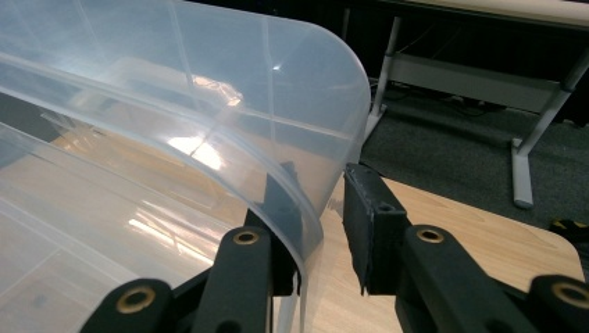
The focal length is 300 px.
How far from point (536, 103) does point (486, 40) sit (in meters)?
0.39

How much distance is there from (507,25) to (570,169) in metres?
1.04

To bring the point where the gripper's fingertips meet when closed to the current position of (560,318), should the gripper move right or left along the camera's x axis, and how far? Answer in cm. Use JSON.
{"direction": "right", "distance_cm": 3.7}

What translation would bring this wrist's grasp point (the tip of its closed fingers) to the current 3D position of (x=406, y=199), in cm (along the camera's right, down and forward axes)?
(15.6, 4.2, 33.1)

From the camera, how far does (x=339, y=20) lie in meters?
1.84

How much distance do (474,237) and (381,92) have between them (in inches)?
53.15

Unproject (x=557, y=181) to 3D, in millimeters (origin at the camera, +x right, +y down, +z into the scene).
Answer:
(1263, 70, 1434)

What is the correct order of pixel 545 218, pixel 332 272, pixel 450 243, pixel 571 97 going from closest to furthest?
pixel 450 243 → pixel 332 272 → pixel 545 218 → pixel 571 97

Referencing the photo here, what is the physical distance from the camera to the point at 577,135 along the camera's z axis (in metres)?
1.71

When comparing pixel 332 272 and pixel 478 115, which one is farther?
pixel 478 115

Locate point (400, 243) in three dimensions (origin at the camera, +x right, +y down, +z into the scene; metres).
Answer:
(0.027, 0.019, 0.075)

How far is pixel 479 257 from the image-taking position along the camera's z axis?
0.38m

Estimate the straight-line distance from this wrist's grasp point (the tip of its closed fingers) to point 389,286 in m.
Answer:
0.04

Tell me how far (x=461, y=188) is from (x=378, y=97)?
629 mm

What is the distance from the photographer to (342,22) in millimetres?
1839

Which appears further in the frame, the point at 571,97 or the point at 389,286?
the point at 571,97

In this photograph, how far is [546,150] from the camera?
5.263ft

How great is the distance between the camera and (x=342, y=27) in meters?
1.86

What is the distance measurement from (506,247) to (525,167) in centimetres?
135.7

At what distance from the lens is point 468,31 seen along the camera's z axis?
1527mm

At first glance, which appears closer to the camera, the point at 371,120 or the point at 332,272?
the point at 332,272

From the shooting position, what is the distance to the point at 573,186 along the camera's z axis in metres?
1.41

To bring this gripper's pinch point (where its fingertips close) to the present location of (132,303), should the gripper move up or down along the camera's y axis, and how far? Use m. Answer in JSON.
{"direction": "down", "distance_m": 0.019}

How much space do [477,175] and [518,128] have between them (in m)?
0.59

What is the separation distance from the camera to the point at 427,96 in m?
1.97

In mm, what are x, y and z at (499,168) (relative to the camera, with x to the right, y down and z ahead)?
(1015, 11, 1481)

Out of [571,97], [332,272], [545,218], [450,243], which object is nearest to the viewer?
[450,243]
